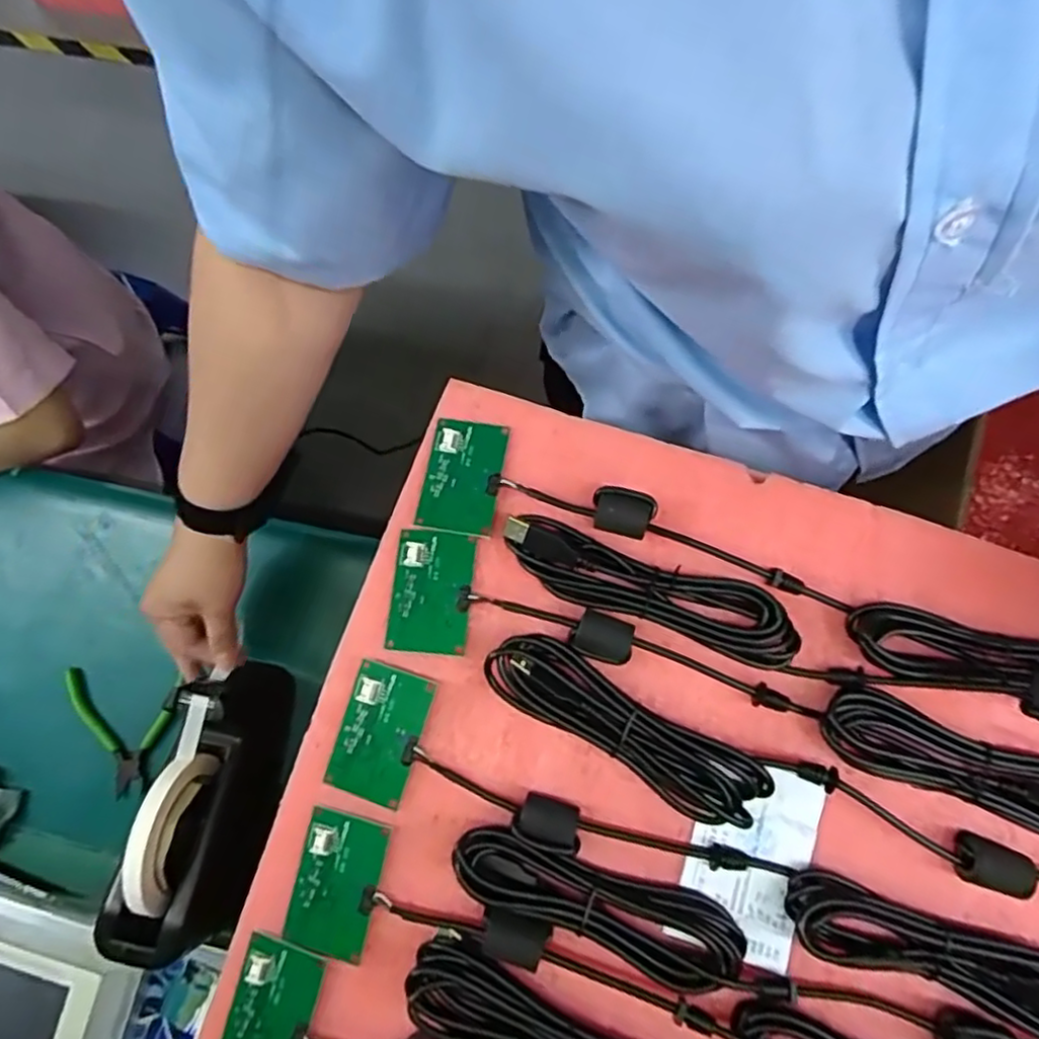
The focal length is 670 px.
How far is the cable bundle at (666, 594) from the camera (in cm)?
36.6
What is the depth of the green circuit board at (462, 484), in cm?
39.5
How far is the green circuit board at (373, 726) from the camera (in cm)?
36.1
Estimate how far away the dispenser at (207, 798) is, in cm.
49.8
